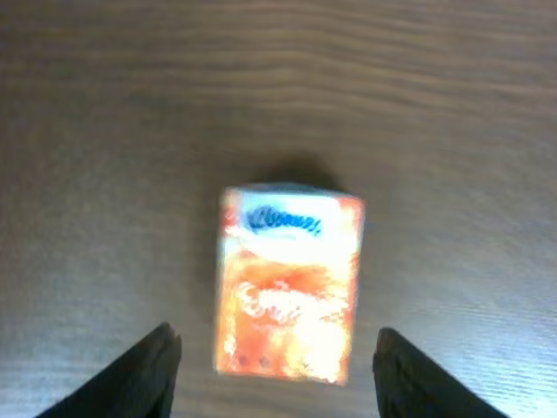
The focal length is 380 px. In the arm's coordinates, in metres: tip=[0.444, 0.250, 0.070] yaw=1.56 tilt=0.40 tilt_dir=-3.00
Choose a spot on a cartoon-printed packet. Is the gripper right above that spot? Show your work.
Cartoon-printed packet: at (291, 225)
Where the gripper would land: (281, 298)
Error right in the image ≈ 0.004 m
Error up in the image ≈ 0.027 m
Image right, in the arm's axes = (cos(yaw), sin(yaw)) = (cos(1.56), sin(1.56)) = (0.011, 1.000)
Image up, in the arm's axes = (-sin(yaw), cos(yaw)) = (-1.000, 0.011)
Move = error right × image right + error up × image up = 0.004 × (0.011, 1.000) + 0.027 × (-1.000, 0.011) = (-0.027, 0.004) m
New position = tip + move = (0.444, 0.250) + (-0.027, 0.004) = (0.417, 0.254) m
Length of the move = √((-0.027)² + 0.004²) = 0.027 m
Lined up (within 0.02 m)? 0.027 ≥ 0.02, so no
